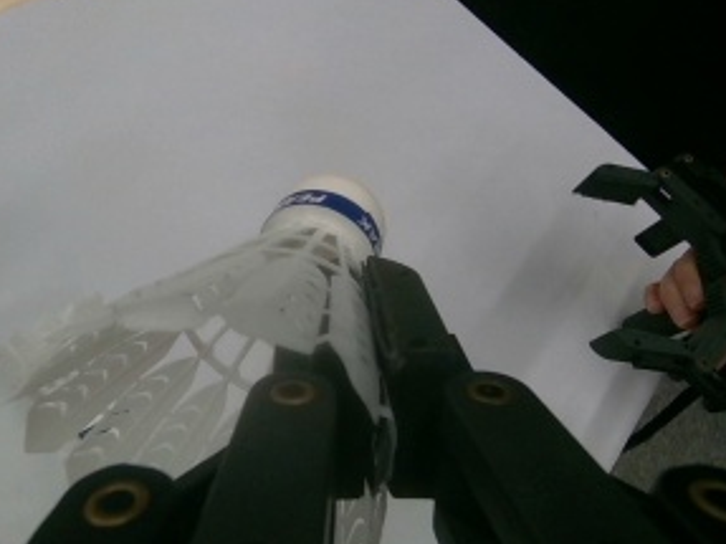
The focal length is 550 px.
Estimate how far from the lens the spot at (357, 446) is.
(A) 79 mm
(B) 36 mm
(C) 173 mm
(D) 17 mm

A

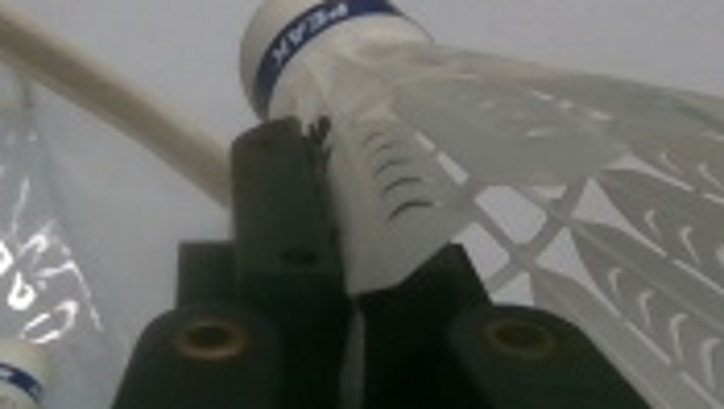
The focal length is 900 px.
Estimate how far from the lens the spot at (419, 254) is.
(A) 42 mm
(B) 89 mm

B

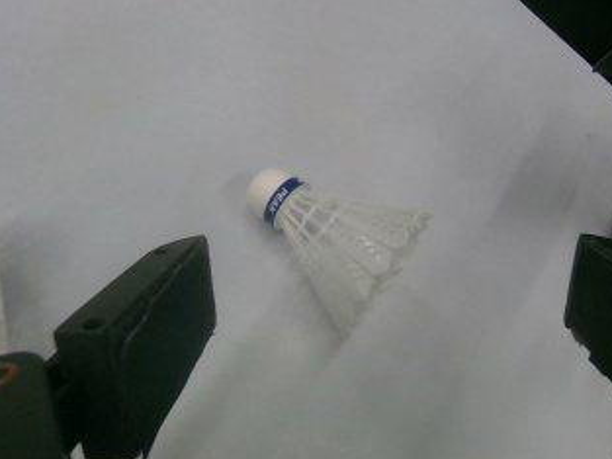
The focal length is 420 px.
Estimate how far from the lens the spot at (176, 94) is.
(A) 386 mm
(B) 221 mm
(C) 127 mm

B

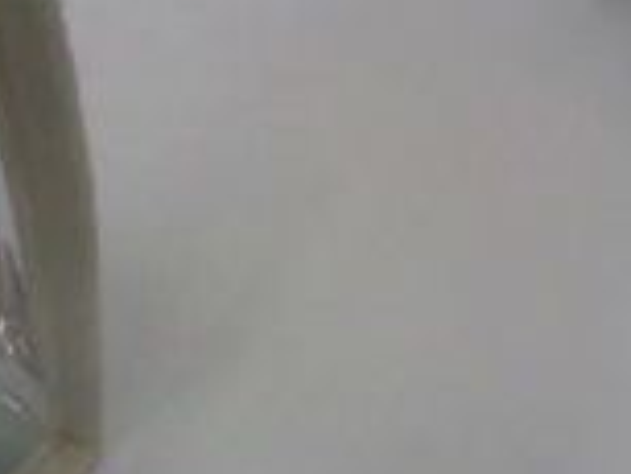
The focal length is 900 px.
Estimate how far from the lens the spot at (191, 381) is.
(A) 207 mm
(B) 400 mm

A

